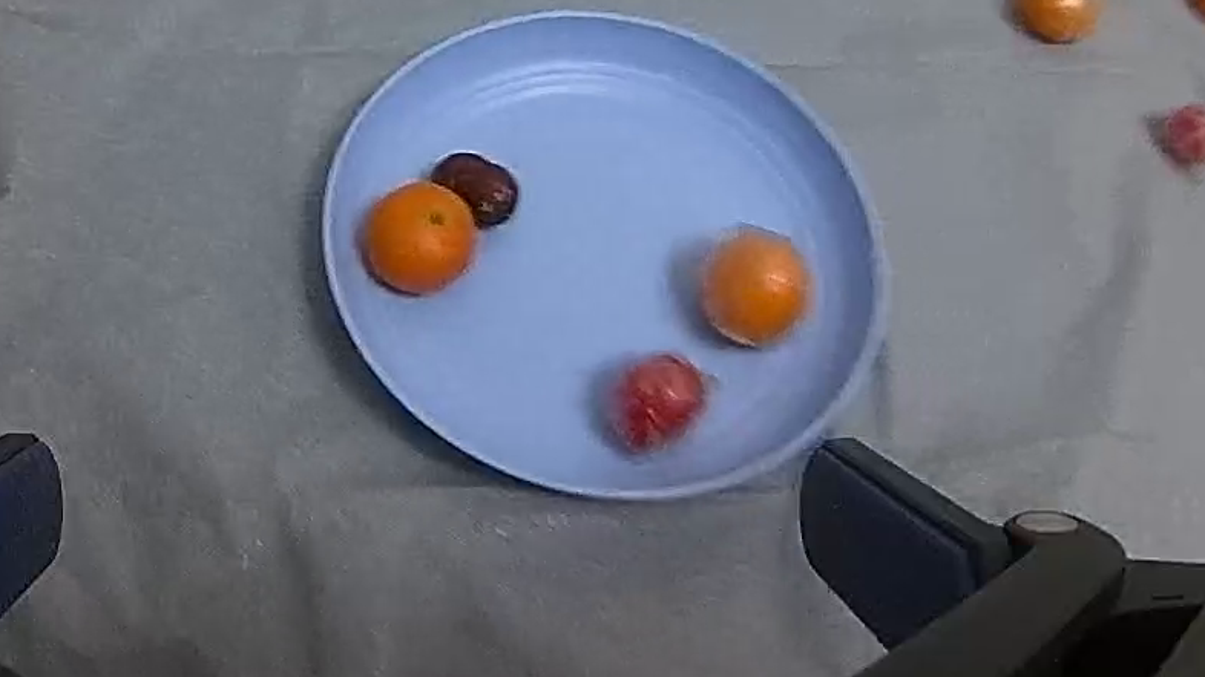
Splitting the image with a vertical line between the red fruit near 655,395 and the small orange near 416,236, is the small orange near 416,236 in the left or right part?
left

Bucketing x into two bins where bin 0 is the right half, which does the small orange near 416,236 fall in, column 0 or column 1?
column 1

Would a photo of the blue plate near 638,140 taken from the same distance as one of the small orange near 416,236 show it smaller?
no

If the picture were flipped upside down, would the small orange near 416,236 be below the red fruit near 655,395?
yes

